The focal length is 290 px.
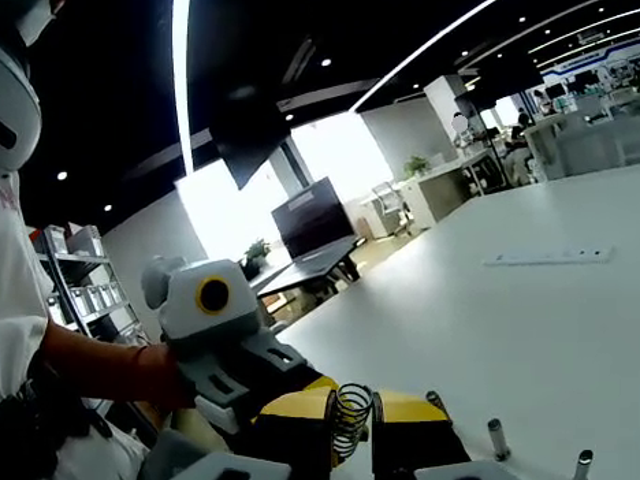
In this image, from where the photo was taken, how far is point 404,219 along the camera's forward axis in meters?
4.586

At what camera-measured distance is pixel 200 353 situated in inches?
7.40

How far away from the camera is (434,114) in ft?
18.696

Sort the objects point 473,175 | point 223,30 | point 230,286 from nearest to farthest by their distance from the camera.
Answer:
point 230,286
point 223,30
point 473,175

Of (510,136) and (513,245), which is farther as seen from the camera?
(510,136)

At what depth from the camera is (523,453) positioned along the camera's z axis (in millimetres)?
160

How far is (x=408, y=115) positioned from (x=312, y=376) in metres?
6.271

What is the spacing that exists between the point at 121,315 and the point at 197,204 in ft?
6.715

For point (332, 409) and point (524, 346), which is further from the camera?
point (524, 346)

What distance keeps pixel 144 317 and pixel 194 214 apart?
174.3cm

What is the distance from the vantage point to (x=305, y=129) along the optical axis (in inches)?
193.46

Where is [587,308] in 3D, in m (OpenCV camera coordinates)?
(0.359, 0.089, 0.259)

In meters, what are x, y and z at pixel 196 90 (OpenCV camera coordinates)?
(-1.531, -1.809, 2.969)

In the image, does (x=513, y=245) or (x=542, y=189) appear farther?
(x=542, y=189)

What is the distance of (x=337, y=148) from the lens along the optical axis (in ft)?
16.488

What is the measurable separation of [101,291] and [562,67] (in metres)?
8.064

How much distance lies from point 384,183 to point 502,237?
4.280 metres

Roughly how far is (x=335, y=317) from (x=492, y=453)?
1.831 feet

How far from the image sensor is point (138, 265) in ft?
12.231

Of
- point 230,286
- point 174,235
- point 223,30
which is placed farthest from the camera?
point 174,235

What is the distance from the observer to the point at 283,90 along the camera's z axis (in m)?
4.033

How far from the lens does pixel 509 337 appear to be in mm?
323

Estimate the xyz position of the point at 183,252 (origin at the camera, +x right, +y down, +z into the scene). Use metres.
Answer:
(-2.023, 0.164, 3.975)
